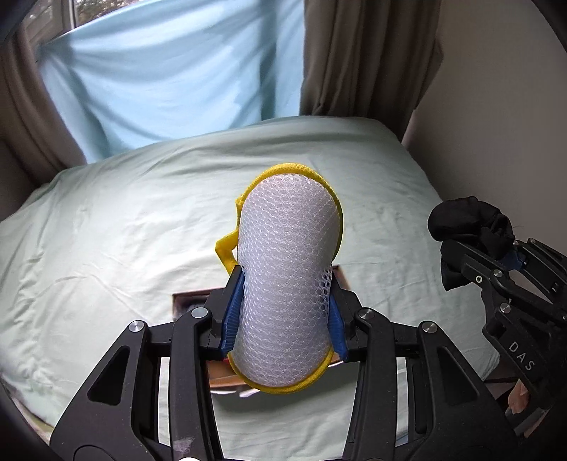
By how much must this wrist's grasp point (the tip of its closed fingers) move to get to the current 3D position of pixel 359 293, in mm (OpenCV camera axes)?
(169, 122, 305)

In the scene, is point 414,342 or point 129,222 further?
point 129,222

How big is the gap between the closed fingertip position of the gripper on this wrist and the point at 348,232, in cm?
43.4

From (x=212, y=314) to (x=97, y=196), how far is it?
0.803 m

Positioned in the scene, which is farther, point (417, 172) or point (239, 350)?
point (417, 172)

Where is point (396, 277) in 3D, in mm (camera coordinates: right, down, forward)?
(275, 134, 459)

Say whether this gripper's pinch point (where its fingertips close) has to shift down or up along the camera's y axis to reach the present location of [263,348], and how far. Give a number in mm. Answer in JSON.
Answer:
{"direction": "down", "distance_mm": 20}

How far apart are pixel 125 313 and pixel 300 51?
103.3 cm

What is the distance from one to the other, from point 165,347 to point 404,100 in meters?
1.066

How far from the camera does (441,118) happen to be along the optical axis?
634 millimetres

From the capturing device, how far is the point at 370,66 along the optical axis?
63.5 cm

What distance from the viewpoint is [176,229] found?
50.6 centimetres

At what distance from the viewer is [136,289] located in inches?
15.69

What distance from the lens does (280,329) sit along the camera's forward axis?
8.3 centimetres

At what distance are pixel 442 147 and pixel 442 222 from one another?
0.829 meters

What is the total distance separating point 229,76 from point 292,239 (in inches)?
35.73

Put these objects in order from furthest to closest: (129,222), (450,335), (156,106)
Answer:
(156,106) → (129,222) → (450,335)

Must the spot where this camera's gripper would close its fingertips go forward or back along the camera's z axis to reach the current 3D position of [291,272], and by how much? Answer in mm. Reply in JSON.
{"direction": "back", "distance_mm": 38}

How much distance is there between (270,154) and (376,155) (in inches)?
15.39

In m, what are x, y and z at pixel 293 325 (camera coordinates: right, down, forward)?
(0.005, 0.043, 0.084)

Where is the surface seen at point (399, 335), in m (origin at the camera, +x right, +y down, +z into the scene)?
(0.045, 0.043, 0.065)

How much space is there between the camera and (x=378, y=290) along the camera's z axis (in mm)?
438

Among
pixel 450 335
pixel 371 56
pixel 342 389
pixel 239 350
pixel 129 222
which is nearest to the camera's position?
pixel 239 350

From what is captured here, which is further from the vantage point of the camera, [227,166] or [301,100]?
[301,100]

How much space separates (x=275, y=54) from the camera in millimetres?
705

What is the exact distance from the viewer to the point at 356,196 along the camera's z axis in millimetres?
608

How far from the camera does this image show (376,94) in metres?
0.765
